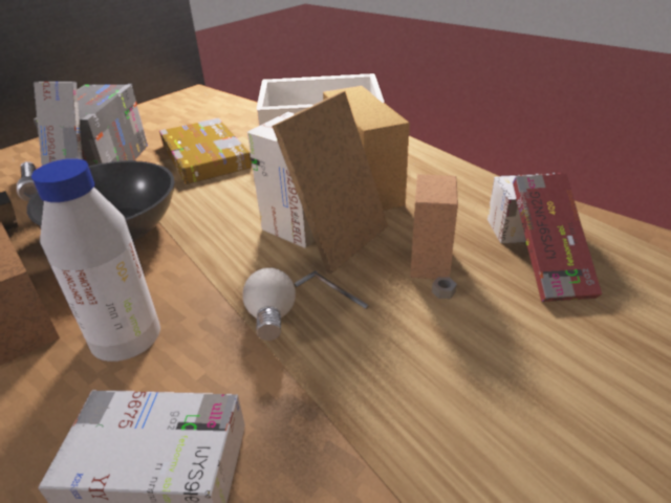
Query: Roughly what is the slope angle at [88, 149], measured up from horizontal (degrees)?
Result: 90°
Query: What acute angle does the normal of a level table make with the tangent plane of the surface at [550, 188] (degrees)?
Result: 60°
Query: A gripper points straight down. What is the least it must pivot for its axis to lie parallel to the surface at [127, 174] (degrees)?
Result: 24°
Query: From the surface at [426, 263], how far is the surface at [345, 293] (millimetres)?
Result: 68 millimetres
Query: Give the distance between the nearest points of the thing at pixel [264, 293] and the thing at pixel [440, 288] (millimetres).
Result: 106 millimetres
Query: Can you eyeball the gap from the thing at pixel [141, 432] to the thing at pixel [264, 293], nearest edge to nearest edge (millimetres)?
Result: 58 millimetres
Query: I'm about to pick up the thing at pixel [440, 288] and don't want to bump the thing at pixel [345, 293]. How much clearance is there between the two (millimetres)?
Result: 52 millimetres
